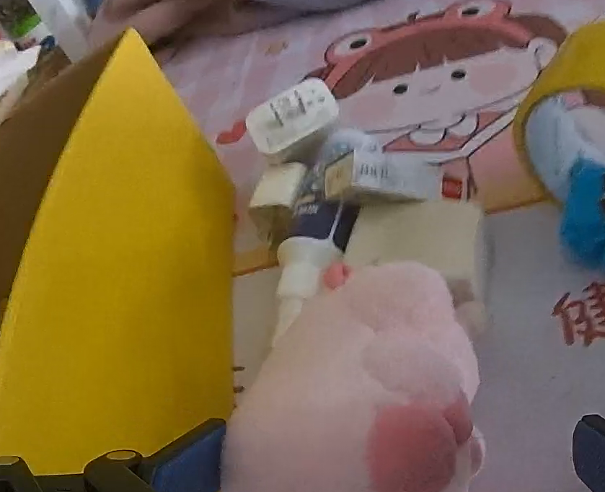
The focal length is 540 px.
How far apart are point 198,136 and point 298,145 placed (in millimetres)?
66

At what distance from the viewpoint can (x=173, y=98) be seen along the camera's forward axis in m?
0.27

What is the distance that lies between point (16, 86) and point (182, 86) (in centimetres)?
22.8

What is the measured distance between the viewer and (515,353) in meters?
0.19

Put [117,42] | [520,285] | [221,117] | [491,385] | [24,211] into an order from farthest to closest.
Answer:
1. [221,117]
2. [24,211]
3. [117,42]
4. [520,285]
5. [491,385]

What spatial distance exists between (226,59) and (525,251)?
1.118 feet

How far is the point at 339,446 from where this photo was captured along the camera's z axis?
0.11 meters

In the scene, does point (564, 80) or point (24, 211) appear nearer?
point (564, 80)

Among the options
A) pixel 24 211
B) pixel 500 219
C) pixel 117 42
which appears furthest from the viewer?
pixel 24 211

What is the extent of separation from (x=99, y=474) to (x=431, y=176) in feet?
0.56

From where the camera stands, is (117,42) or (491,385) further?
(117,42)

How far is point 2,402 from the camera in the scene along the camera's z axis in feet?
0.37

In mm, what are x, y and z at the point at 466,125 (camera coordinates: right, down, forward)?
(88, -67, 279)

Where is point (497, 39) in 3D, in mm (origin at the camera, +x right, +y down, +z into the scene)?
(123, -141, 323)

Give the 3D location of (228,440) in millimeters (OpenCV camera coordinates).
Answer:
(-20, 48, 127)

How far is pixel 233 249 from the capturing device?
0.949 ft

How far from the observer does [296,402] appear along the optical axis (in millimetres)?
119

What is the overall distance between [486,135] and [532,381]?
0.14m

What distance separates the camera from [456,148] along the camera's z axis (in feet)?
0.89

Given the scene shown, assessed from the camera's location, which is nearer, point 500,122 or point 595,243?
point 595,243

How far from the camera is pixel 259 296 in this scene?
0.26 meters

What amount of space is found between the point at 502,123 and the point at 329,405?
8.25 inches

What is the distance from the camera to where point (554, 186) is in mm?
205
